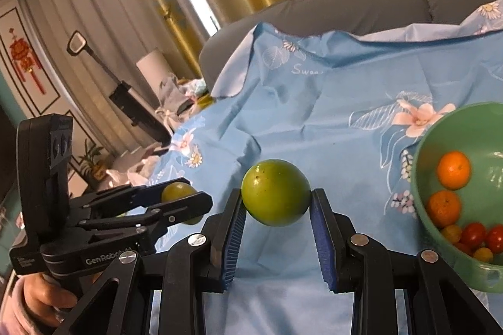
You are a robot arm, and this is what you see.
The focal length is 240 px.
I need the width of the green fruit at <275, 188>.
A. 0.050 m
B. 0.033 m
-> B
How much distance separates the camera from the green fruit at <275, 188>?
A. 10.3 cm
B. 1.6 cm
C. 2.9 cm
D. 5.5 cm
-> A
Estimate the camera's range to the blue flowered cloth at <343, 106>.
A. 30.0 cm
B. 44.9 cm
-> B
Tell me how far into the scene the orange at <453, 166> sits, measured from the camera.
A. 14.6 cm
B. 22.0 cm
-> B
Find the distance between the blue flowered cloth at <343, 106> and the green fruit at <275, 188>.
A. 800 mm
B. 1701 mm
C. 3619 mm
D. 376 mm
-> D
